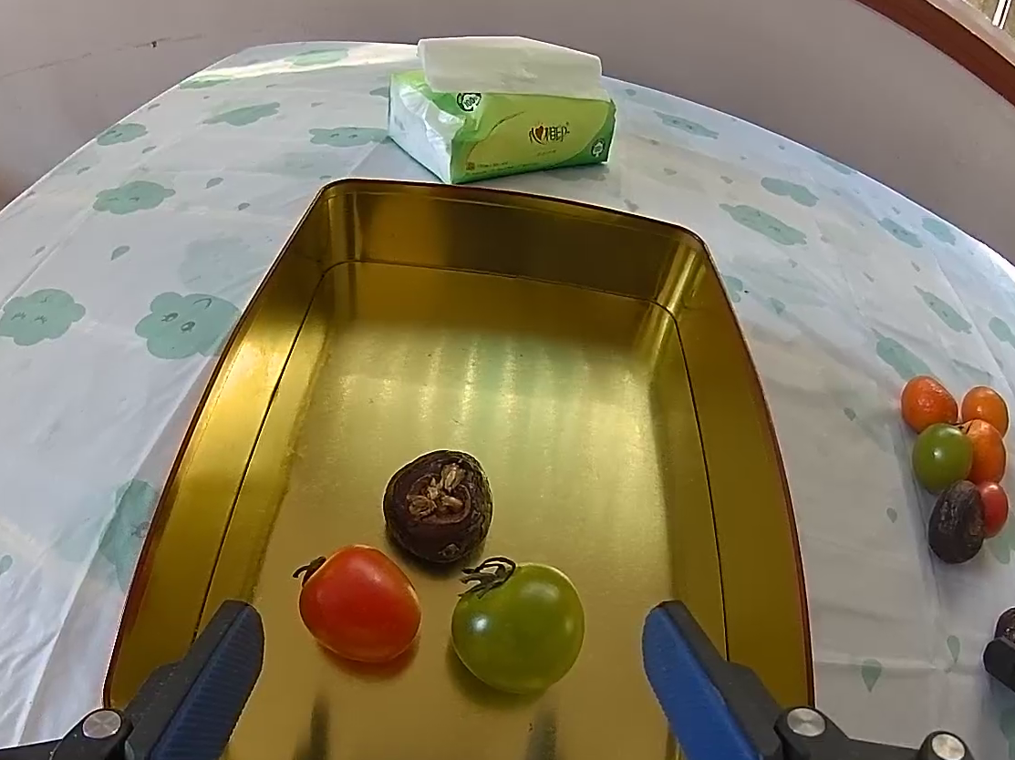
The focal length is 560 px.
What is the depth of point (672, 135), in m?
0.425
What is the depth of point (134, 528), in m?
0.181
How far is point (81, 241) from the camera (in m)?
0.283
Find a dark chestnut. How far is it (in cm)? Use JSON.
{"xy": [439, 506], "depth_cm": 17.3}
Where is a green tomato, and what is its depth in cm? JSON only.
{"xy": [518, 626], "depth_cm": 14.3}
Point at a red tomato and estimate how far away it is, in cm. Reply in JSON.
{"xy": [358, 603], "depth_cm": 14.7}
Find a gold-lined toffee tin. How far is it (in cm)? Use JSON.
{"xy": [758, 457], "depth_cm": 16.8}
